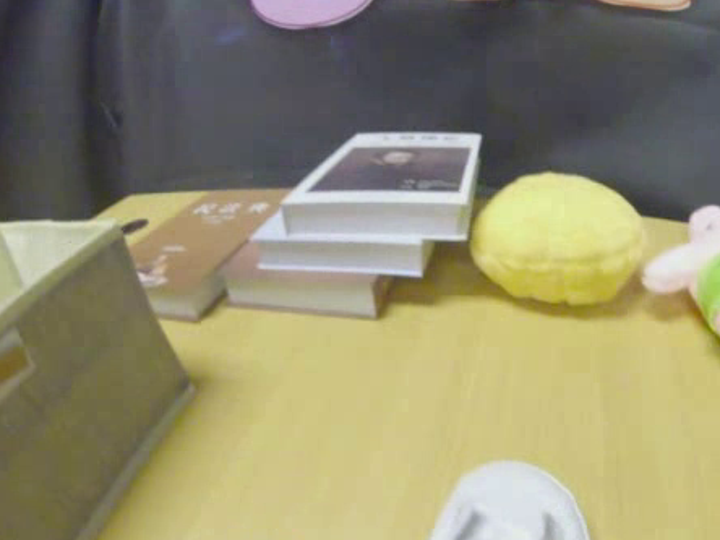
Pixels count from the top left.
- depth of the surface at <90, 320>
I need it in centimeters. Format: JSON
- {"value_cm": 32.9}
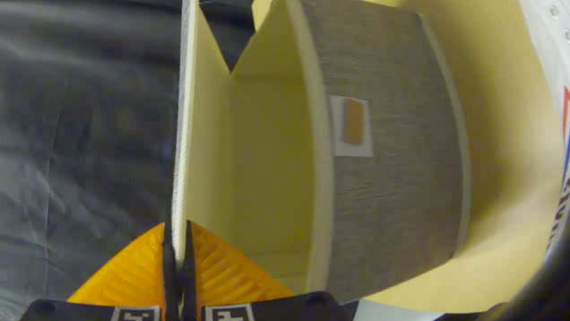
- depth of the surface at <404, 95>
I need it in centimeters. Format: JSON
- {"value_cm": 21.7}
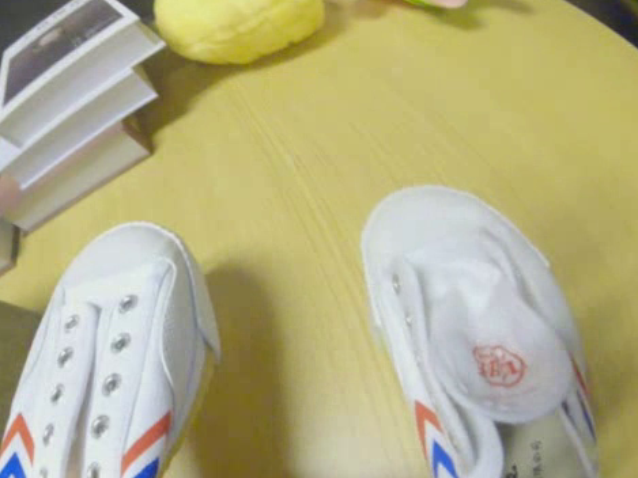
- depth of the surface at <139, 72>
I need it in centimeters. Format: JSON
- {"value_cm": 34.5}
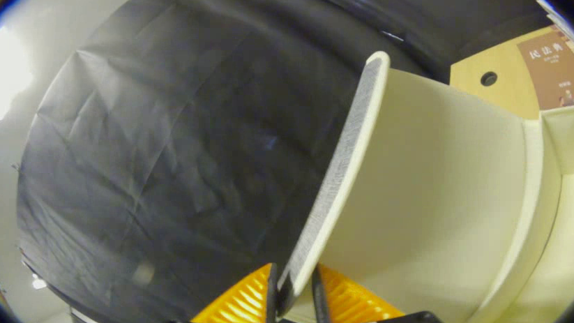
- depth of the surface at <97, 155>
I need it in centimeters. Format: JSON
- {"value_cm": 55.4}
